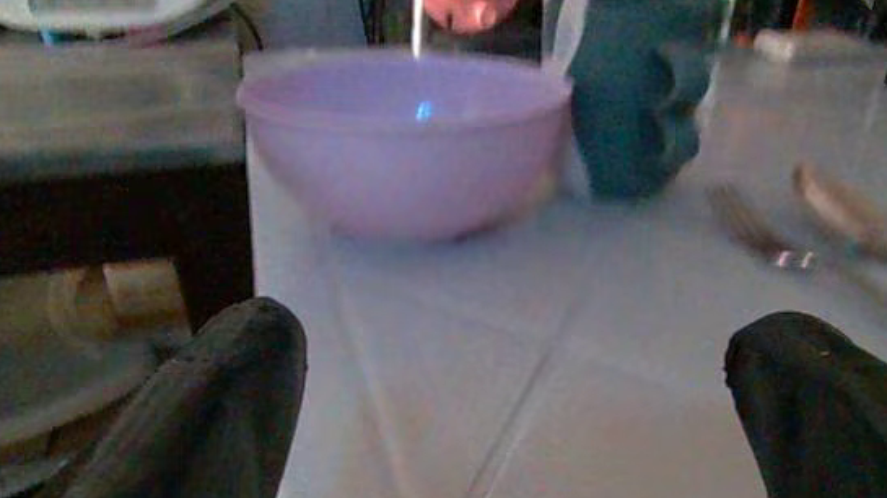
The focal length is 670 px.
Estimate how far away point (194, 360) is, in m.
0.076
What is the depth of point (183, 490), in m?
0.063
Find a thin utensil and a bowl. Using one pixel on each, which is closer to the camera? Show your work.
Thin utensil: at (733, 210), depth: about 31.3 cm
Bowl: at (396, 145), depth: about 23.6 cm
Depths: 23.6 < 31.3
Answer: bowl
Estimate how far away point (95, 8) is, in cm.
68.9
